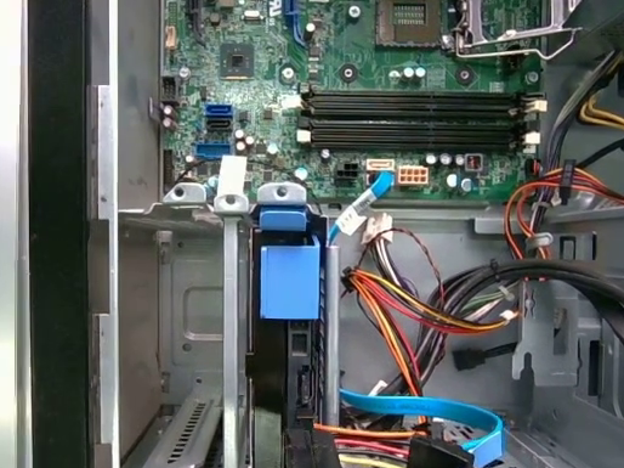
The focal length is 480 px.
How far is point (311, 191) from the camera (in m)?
0.31
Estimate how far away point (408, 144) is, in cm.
30.3
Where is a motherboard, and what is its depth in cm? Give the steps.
Pixel: (323, 74)
Edge pixels: (162, 86), (540, 86)
Apparent size = 540 - 162 = 378 px
Real size ≈ 24.1 cm
Distance = focal length × real size / apparent size = 480 × 24.1 / 378 = 30.6 cm
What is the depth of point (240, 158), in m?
0.26
